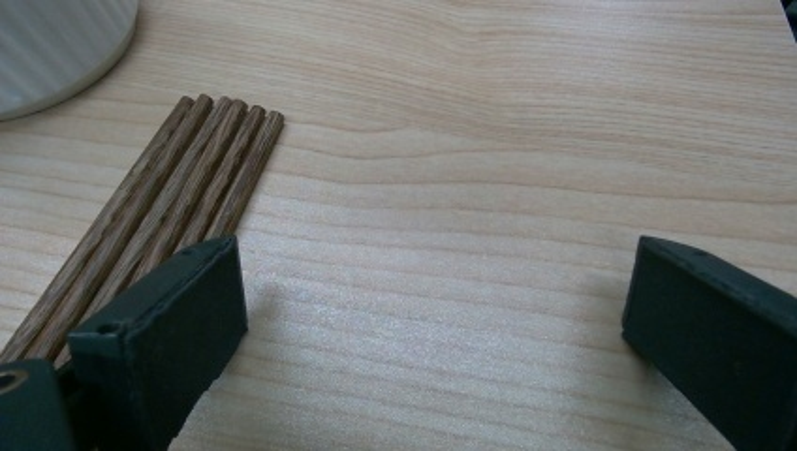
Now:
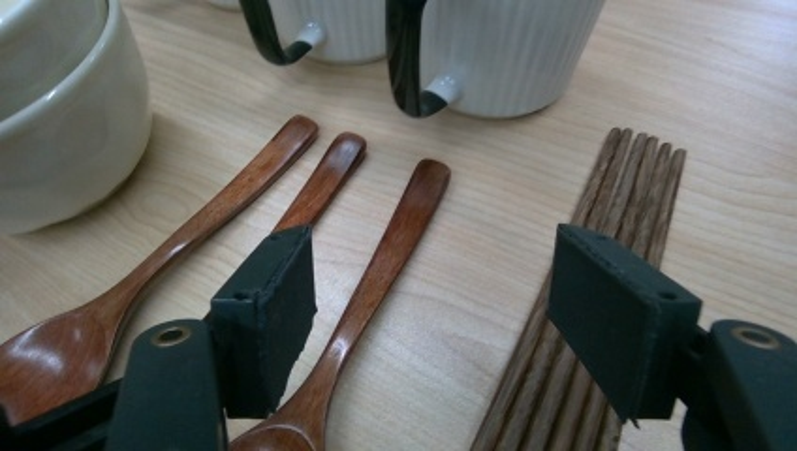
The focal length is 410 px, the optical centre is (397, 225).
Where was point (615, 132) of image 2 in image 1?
[185, 103]
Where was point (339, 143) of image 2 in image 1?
out of view
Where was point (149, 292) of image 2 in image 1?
out of view
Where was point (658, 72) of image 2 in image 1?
[286, 0]
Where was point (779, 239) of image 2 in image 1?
[397, 225]
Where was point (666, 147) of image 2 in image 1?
[256, 112]
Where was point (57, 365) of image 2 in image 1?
out of view
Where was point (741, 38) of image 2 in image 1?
out of view
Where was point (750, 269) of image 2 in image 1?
[345, 286]
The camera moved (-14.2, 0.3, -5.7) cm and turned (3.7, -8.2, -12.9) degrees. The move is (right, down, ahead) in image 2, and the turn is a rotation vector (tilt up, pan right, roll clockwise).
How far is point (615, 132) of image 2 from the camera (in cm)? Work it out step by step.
In image 1: (185, 103)
Lens distortion: small
With the camera's turn undone = (185, 103) rotated by (-3.7, 8.2, 12.9) degrees = (284, 103)
Shift in x = 284 − 615 = -331 px
Pixels from centre = 284 − 397 = -113 px
Depth = (focal length × move right − pixels from centre × move ahead) / shift = (410 × (-14.2) − (-113) × (-5.7)) / (-331) = (-5822 − 644.1) / (-331) = -6466.1 / (-331) = 19.5 cm
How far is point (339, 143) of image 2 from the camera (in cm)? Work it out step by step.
In image 1: out of view, so can't triangulate
Depth by eye ≈ 18.7 cm
